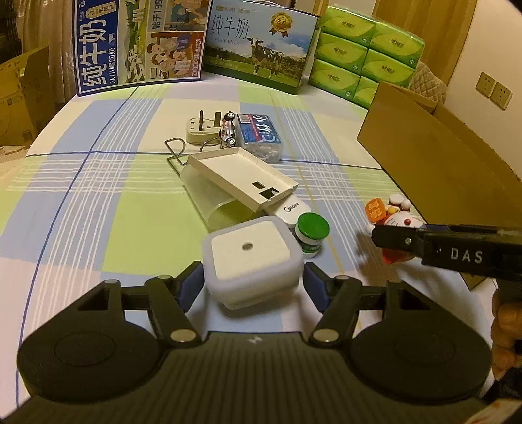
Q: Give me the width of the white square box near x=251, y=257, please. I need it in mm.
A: My estimate is 59 mm.
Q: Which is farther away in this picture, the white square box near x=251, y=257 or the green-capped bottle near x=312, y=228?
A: The green-capped bottle lies farther out.
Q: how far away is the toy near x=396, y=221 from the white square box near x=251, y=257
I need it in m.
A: roughly 0.126 m
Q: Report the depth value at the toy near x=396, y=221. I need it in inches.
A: That's 6.9 in.
